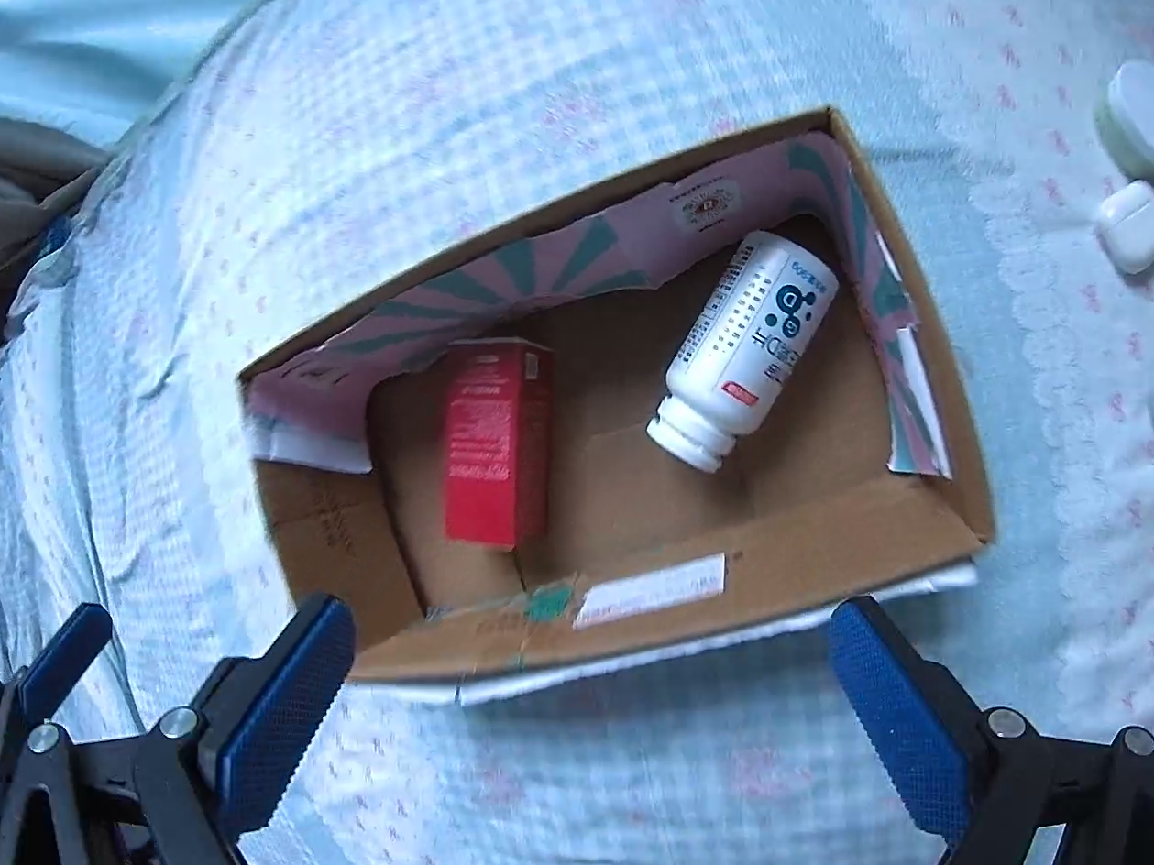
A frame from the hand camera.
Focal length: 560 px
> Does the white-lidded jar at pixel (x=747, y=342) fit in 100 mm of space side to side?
yes
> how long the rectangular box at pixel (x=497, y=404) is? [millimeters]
104 mm
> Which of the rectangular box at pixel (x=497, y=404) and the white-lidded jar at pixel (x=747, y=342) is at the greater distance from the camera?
the rectangular box
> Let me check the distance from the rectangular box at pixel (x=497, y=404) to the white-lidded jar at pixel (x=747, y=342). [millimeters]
124 mm
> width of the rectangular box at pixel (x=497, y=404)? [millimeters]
53 mm
